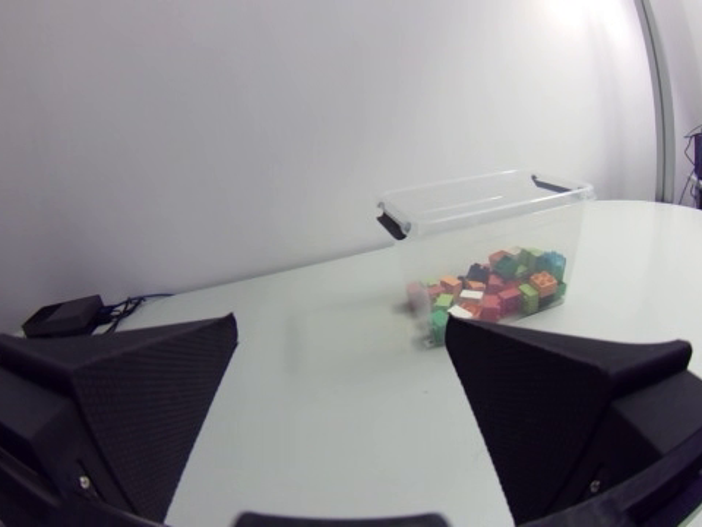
Is the spot at (266, 284) more than 0.5 metres from where the picture was taken?
Answer: yes
How much distance separates the camera from the spot at (291, 82) in meters?
Answer: 0.619 metres
the depth at the spot at (364, 110) in meters?
Answer: 0.673 metres
How far apart, point to point, are the spot at (322, 126) and the spot at (338, 44) in meters?
Answer: 0.193 metres
Tell me the distance from the viewpoint to the spot at (322, 126). Report lengths in meters.
Answer: 0.667 metres
